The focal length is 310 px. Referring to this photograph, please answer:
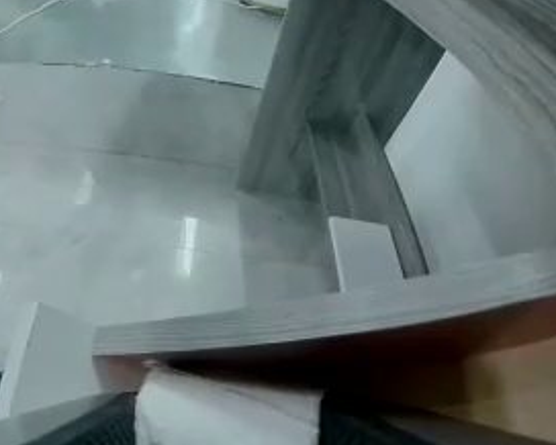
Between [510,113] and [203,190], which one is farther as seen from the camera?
[203,190]

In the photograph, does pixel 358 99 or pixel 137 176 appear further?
pixel 137 176

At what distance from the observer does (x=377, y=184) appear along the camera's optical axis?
0.579 meters

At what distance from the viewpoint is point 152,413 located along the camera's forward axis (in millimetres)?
78

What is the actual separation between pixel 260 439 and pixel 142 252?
668 mm

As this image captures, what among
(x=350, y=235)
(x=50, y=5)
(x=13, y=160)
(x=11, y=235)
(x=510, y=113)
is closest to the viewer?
(x=510, y=113)

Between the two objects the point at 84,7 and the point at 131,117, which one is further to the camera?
the point at 84,7

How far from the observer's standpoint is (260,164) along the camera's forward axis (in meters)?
0.805

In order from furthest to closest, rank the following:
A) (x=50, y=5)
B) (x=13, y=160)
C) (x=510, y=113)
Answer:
1. (x=50, y=5)
2. (x=13, y=160)
3. (x=510, y=113)

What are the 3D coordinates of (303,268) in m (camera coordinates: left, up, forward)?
(-0.066, -0.116, 0.777)

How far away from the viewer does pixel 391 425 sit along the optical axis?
0.211 feet

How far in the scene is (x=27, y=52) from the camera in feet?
1.995

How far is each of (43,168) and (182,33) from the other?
0.581 m

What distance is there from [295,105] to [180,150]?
0.359 m

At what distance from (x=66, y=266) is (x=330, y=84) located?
2.283ft

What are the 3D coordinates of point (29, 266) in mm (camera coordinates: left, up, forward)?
(552, -94, 555)

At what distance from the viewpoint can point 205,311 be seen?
0.633 m

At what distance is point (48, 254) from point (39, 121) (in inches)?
15.80

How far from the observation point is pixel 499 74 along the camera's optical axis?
111mm

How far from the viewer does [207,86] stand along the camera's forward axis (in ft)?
2.312

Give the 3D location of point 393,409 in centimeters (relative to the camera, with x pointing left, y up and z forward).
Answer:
(-3.3, -5.0, 7.5)

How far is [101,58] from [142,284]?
22.71 inches

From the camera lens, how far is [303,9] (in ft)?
1.631
